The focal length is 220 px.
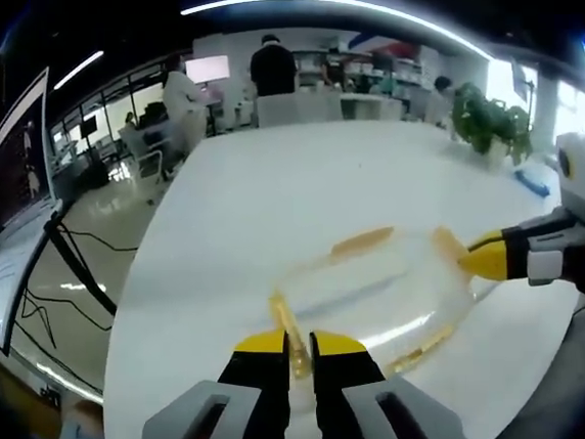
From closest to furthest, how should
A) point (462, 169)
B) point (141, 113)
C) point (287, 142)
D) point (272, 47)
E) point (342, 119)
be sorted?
point (462, 169), point (287, 142), point (342, 119), point (272, 47), point (141, 113)

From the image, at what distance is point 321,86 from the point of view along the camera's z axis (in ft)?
11.198

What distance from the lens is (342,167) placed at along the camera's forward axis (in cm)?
52.4

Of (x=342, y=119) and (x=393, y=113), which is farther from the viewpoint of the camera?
(x=393, y=113)

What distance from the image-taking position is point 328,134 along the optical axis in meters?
0.812

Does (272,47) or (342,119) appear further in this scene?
(272,47)

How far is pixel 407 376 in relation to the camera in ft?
0.473

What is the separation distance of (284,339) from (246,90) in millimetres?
4167

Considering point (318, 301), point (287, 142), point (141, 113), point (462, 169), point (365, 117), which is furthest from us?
point (141, 113)

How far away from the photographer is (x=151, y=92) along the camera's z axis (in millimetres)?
3033

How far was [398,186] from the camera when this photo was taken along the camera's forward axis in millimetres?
430

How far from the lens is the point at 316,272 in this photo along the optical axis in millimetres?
258

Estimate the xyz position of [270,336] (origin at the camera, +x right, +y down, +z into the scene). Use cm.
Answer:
(-1.1, 5.7, 9.5)

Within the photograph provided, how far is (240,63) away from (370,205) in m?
4.081

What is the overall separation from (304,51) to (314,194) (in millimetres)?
4275

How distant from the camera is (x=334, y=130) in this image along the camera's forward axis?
0.873 m

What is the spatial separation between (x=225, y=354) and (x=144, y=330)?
0.401ft

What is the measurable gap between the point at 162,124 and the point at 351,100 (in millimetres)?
3020

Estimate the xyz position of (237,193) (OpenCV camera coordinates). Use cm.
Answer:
(-11.7, -5.5, 45.6)

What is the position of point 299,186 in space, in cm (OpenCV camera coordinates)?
(1.4, -6.9, 45.5)

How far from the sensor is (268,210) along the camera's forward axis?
394 mm

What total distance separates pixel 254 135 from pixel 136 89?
4.198m

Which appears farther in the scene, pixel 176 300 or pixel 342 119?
pixel 342 119
